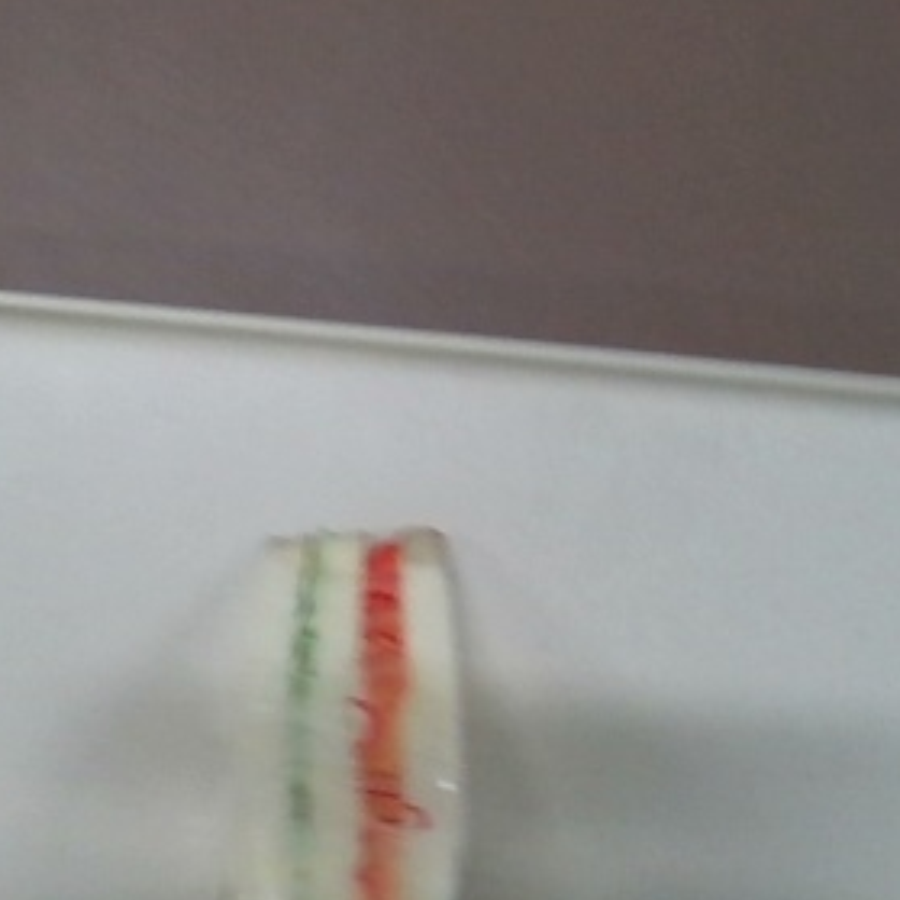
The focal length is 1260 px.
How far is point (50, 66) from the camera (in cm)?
32.8
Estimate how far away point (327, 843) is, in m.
0.29
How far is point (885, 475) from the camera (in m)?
0.32
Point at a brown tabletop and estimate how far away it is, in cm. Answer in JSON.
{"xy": [201, 37], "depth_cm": 32.5}
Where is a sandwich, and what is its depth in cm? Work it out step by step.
Location: (346, 840)
Endpoints: (227, 834), (462, 840)
Size in the image = sqrt((462 - 227)^2 + (840 - 834)^2) = 235 px
Real size: about 5.7 cm
Distance from the camera = focal length * real size / size in the image = 1260 * 5.7 / 235 = 30.6 cm
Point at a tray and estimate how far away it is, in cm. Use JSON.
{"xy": [846, 682], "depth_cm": 33.1}
